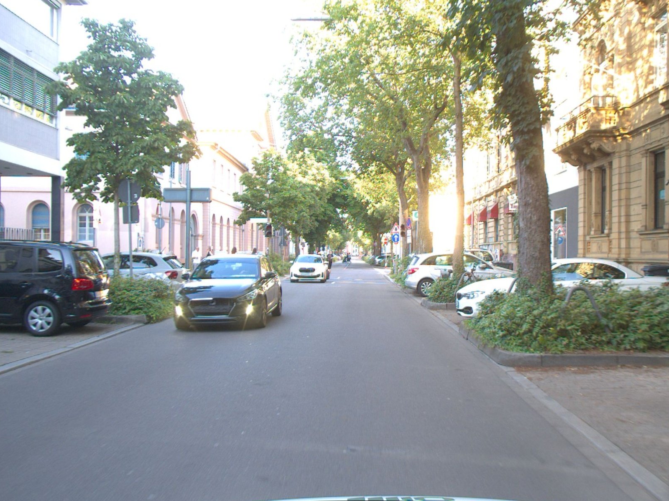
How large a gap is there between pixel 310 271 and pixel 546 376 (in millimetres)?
26781

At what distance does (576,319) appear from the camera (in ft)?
31.1

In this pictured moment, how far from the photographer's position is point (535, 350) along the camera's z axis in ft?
29.9

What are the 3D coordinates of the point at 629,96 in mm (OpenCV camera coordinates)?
(9378, -4657, 21003)

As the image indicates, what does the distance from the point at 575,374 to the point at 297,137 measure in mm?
29611

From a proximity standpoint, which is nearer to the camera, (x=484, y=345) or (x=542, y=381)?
(x=542, y=381)

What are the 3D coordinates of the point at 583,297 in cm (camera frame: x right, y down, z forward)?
(400, 72, 1067)

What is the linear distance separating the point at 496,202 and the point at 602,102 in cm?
1690

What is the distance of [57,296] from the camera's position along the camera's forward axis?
1233cm

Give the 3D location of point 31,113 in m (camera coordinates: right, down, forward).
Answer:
(-10.59, -4.59, 24.15)

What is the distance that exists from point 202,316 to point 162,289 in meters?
4.11

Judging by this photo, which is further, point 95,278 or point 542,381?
point 95,278

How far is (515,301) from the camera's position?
9715 mm

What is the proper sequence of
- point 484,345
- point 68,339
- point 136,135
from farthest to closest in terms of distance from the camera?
point 136,135
point 68,339
point 484,345

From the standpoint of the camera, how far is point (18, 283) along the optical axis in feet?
40.7

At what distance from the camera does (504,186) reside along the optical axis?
38.4 meters

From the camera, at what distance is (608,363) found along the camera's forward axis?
8.70 metres

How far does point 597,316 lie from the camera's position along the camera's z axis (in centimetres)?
958

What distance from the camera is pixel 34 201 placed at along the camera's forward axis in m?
37.6

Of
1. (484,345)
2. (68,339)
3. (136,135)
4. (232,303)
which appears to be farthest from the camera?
(136,135)

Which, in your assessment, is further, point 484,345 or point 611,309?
point 484,345

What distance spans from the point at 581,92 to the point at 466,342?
17.1 m

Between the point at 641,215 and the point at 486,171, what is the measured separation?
25370mm
